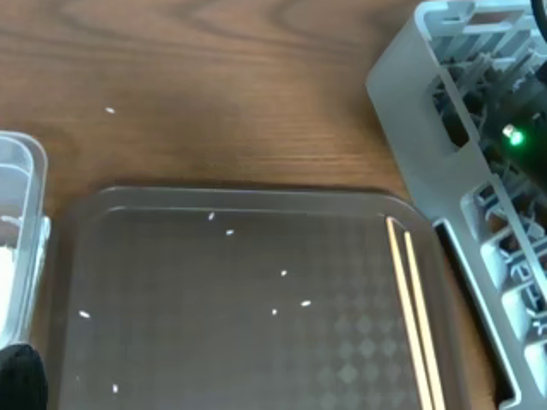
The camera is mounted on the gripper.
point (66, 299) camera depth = 0.397 m
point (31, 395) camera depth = 0.097 m
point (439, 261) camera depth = 0.460 m
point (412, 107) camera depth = 0.470 m
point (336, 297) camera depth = 0.438 m
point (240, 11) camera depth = 0.536 m
